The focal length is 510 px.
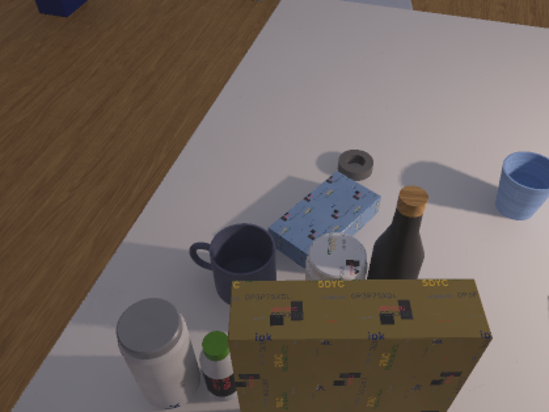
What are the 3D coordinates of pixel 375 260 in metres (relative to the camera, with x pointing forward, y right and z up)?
(0.587, 0.118, -0.064)

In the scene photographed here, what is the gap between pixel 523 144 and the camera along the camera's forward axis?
0.930m

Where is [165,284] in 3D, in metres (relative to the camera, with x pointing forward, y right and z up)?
(0.731, -0.157, -0.113)

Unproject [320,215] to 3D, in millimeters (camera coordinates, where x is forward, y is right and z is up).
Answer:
(766, 70, -15)

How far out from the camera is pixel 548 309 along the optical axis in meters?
0.689

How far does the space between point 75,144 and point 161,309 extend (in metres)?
1.581

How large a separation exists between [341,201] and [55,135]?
1.549 metres

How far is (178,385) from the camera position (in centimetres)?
56.5

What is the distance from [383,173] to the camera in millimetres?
883

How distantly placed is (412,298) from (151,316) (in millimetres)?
278

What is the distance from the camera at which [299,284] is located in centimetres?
40.5

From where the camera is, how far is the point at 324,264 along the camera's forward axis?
0.589 m

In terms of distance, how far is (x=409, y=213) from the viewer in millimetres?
521

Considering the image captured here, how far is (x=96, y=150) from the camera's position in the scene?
192.2 centimetres

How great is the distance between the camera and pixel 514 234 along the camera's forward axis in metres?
0.783
